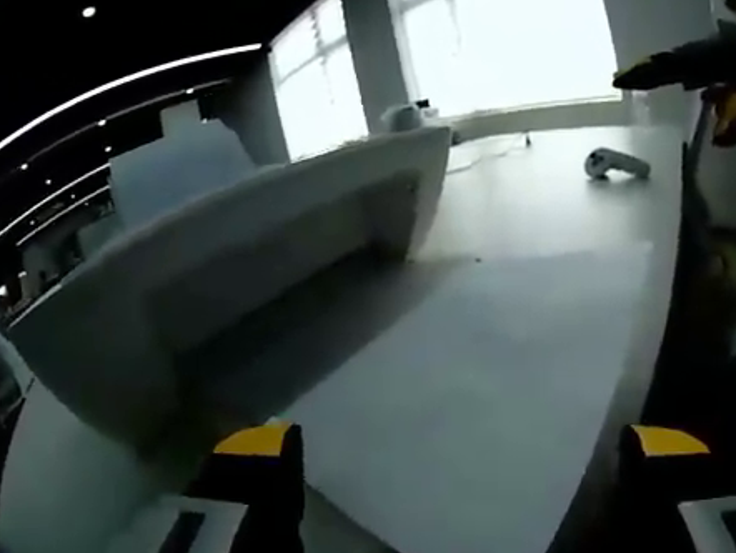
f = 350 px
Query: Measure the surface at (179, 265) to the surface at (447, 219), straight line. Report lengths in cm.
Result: Around 42.2 cm.
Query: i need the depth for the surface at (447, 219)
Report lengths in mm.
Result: Roughly 526 mm.
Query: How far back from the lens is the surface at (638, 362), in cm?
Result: Somewhere near 15.2 cm.
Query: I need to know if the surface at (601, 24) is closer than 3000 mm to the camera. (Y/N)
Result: Y.
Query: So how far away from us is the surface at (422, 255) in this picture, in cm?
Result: 39.2 cm or so.
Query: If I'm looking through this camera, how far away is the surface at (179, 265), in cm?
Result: It's roughly 18.4 cm from the lens.
